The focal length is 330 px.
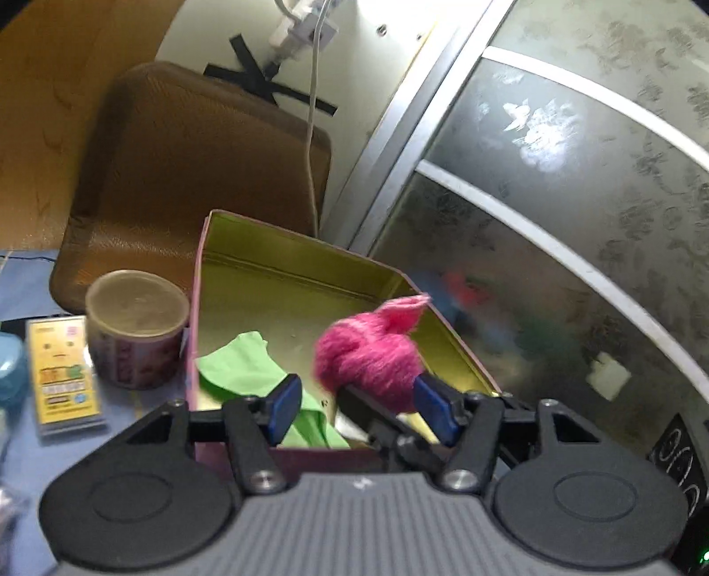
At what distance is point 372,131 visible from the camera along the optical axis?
1.845 feet

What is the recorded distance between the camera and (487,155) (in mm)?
484

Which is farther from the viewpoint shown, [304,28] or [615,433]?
[615,433]

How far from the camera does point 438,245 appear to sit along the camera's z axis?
551 mm

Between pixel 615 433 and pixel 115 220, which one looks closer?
pixel 115 220

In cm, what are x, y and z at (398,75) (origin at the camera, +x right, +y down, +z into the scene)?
(6.4, -42.3, 50.5)

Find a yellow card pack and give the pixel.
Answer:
[62, 372]

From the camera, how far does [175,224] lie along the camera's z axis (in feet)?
1.222

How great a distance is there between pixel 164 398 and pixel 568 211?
1.759 feet

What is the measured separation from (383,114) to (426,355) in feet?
1.443

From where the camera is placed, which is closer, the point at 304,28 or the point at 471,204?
the point at 304,28

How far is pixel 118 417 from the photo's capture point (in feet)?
0.565

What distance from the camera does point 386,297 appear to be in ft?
1.710

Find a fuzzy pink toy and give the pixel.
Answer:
[368,359]

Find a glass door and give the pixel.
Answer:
(554,222)

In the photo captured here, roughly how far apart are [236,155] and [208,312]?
0.704 feet

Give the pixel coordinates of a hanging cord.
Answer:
[309, 140]

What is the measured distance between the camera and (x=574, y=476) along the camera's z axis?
5.2cm

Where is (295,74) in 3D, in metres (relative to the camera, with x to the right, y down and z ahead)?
(-0.101, -0.339, 0.395)

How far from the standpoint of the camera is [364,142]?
1.867 feet

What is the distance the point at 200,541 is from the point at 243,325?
0.309 metres

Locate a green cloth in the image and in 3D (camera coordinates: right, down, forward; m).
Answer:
(239, 368), at (-0.105, 0.054, 0.263)

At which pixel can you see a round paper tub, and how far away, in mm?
(138, 328), 187 mm
